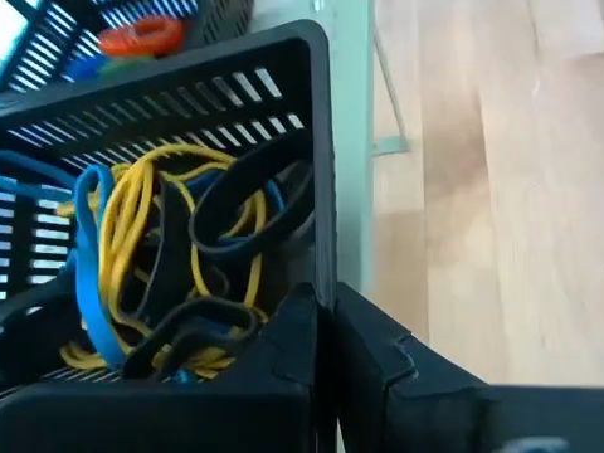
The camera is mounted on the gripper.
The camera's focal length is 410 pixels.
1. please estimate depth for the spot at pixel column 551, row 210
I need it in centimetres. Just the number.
29.2
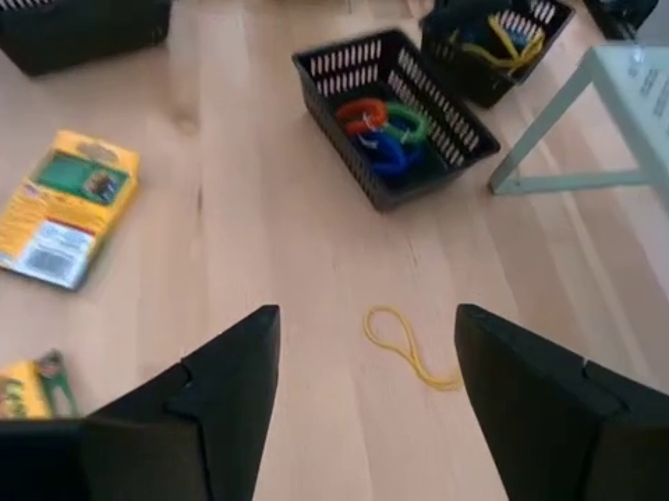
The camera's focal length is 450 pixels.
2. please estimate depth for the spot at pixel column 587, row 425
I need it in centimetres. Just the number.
6.1
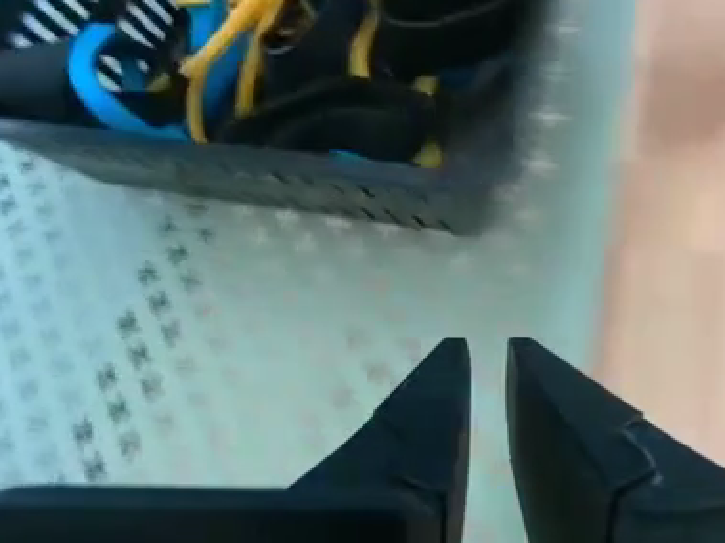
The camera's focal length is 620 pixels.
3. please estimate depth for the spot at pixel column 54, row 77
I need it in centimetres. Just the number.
17.1
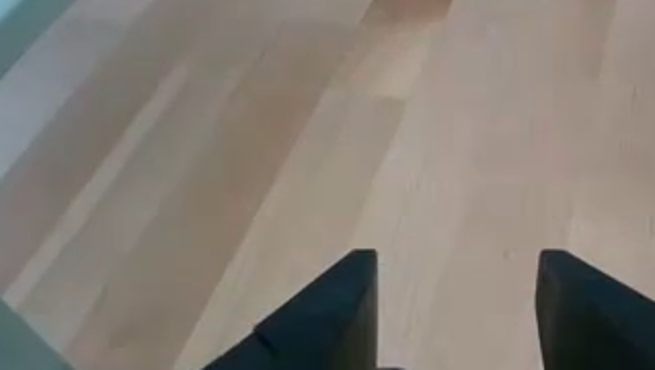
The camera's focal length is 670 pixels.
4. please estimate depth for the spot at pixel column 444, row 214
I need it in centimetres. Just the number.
30.0
